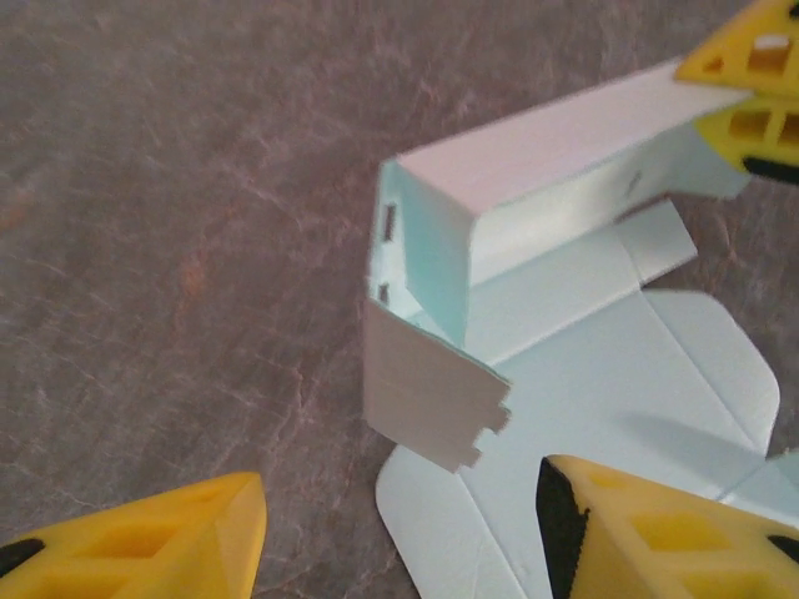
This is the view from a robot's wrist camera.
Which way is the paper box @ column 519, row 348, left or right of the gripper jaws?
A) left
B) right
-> B)
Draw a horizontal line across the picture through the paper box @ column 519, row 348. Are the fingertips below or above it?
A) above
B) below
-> B)
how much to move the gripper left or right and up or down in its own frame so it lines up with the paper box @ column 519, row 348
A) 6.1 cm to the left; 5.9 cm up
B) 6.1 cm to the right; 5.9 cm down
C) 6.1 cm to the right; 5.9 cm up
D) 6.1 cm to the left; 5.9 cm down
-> B)
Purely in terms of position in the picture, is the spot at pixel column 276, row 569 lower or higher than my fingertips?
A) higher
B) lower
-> B)
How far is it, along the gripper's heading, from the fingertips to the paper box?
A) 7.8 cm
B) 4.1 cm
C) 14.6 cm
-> C)
